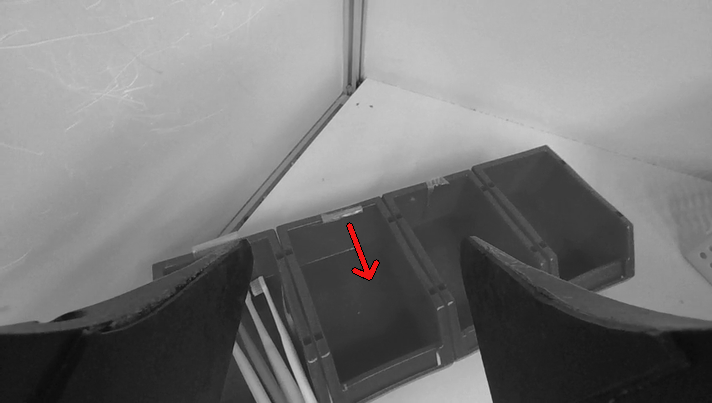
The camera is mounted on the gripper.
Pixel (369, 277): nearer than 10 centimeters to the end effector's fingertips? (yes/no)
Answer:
no
